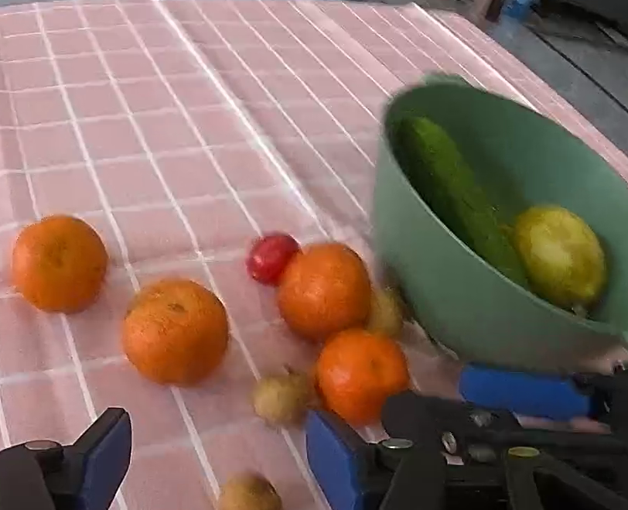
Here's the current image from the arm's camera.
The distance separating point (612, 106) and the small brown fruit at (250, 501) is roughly 2.22 m.
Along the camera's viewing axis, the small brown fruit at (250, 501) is 0.20 m out.
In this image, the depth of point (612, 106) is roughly 1.96 m.
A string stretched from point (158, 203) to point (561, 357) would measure 0.23 m.
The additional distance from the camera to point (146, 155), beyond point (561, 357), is 0.09 m.
